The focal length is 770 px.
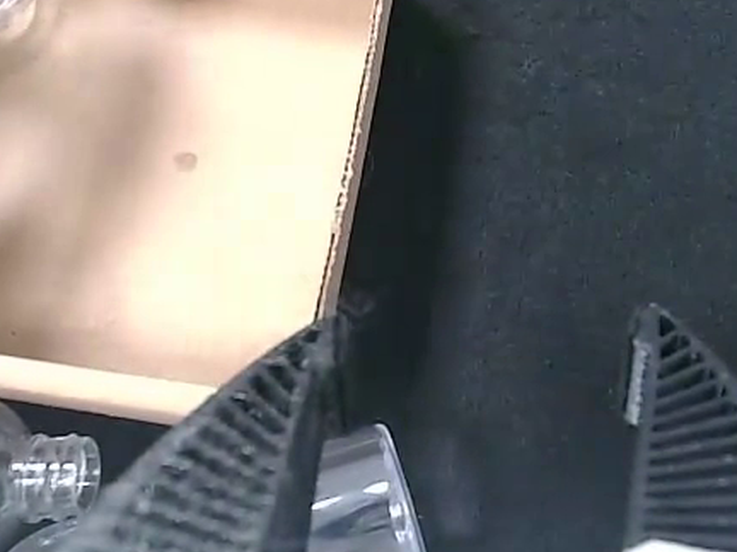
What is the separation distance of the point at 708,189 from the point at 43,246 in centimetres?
19.3

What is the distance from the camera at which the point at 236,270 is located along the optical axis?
223 millimetres

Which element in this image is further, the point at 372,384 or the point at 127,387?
the point at 372,384

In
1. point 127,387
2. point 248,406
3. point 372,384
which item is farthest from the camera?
point 372,384

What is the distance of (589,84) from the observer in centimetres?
23.5

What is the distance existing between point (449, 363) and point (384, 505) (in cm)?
4.4

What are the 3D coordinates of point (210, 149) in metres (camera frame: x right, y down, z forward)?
(-0.047, -0.038, 0.234)

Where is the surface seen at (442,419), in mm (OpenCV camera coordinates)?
(20, 38, 208)

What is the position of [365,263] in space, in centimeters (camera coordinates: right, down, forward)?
(-0.1, -0.4, 22.2)

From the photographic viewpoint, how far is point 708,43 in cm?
23.8

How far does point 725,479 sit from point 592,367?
0.396ft

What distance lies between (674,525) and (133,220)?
18.1cm

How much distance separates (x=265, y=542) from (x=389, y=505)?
98mm

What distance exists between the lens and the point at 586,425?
0.675ft

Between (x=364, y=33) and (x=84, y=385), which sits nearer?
(x=84, y=385)

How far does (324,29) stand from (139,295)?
0.10 m

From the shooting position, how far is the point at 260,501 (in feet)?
0.31

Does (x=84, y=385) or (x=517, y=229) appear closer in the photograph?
(x=84, y=385)

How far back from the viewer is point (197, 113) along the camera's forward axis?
0.780ft

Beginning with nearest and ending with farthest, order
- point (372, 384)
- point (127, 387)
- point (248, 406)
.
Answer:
point (248, 406)
point (127, 387)
point (372, 384)

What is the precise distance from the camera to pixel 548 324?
0.701 ft

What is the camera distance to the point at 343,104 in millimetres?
236

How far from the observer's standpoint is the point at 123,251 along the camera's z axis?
226 mm
